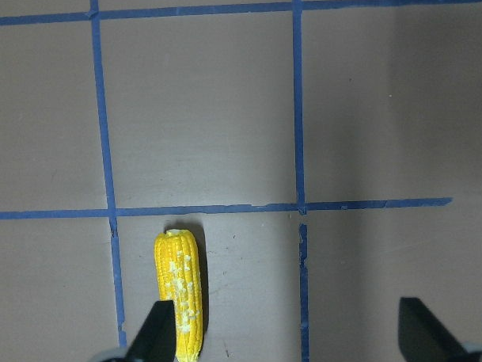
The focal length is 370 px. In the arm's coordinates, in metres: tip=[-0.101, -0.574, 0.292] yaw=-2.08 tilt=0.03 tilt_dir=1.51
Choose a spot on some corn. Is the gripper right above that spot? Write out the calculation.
Corn: at (176, 256)
Spot straight below the gripper: (272, 194)
Gap right in the image ≈ -0.109 m
Gap up in the image ≈ -0.063 m
Image right, in the arm's axes = (cos(yaw), sin(yaw)) = (cos(-2.08), sin(-2.08)) = (-0.487, -0.873)
Image up, in the arm's axes = (-sin(yaw), cos(yaw)) = (0.873, -0.487)
Move = gap right * image right + gap up * image up = -0.109 * (-0.487, -0.873) + (-0.063) * (0.873, -0.487) = (-0.002, 0.126) m
Target = tip + move = (-0.101, -0.574) + (-0.002, 0.126) = (-0.103, -0.448) m
Distance to move = sqrt((-0.002)^2 + 0.126^2) = 0.126 m
Lined up (within 0.02 m)? 0.126 >= 0.02, so no
